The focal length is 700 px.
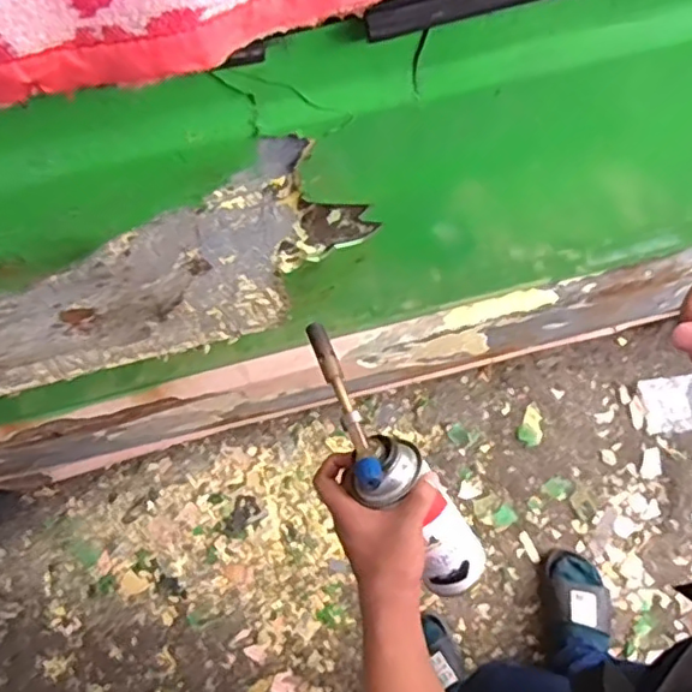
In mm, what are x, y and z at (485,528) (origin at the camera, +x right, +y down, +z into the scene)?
(253, 330, 1274)

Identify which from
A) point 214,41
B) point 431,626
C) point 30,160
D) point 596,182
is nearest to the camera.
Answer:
point 214,41

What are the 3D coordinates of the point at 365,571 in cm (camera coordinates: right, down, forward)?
(1.5, 17.5, 54.7)

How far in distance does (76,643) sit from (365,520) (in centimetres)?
93.0

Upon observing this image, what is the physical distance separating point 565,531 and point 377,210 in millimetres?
670

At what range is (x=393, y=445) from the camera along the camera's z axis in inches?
22.59

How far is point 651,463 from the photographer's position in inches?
50.80

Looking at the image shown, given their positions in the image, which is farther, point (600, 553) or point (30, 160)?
point (600, 553)

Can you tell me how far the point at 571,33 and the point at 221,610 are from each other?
114.0cm

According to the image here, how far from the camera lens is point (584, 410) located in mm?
1334

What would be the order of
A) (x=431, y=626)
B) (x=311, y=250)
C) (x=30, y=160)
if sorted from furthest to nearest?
(x=431, y=626)
(x=311, y=250)
(x=30, y=160)

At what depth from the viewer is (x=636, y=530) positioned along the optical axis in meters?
1.26

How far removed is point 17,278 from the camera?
1.551 feet

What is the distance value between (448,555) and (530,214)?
0.99 meters

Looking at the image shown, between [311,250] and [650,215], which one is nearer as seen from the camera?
[311,250]

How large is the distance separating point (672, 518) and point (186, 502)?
88.5 cm

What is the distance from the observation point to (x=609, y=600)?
122.3cm

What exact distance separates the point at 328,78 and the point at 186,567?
1084 millimetres

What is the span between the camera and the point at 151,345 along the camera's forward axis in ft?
2.11

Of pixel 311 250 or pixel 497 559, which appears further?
pixel 497 559

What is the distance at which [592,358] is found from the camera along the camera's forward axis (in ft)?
4.39

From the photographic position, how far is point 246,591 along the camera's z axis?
1270mm

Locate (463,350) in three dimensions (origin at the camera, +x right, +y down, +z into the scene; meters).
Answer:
(0.153, 0.006, 0.921)
